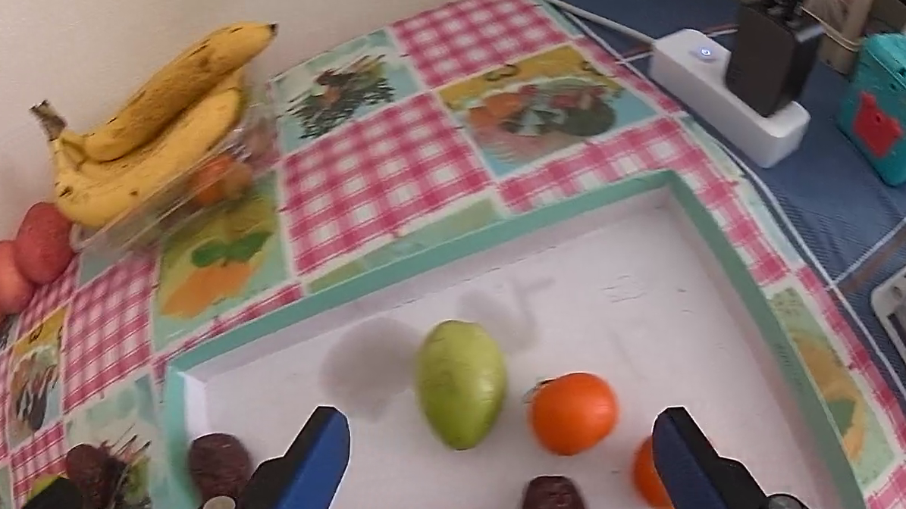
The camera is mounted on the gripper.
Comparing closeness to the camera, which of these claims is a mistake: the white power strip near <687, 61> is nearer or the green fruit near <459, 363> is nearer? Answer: the white power strip is nearer
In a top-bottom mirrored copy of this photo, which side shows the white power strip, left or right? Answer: right
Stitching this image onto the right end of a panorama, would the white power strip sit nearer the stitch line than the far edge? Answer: no
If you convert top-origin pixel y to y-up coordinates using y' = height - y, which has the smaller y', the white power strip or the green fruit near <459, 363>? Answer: the green fruit
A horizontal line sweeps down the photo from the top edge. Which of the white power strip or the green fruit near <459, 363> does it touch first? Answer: the white power strip
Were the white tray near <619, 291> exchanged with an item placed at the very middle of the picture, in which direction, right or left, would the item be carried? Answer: right
